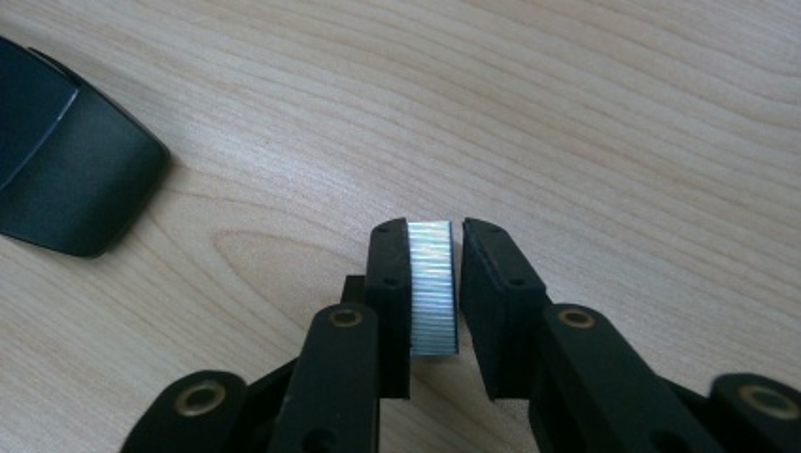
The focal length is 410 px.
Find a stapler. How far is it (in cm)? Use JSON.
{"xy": [70, 180], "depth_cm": 11.3}
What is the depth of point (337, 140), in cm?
12.7
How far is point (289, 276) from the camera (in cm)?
11.8
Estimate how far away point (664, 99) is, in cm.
12.7
